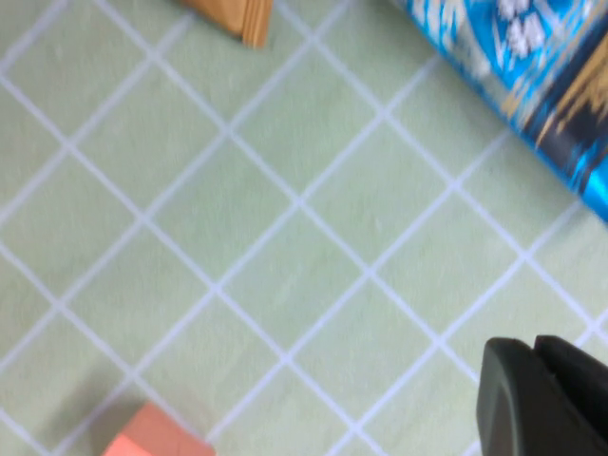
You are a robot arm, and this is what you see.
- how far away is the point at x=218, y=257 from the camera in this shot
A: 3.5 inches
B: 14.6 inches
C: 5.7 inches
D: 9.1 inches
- D
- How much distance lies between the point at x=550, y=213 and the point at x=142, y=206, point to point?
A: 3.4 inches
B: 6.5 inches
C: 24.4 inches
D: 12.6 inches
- B
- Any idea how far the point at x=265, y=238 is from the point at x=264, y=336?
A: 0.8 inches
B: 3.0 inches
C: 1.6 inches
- C
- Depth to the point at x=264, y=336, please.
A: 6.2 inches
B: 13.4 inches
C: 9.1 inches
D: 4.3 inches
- C
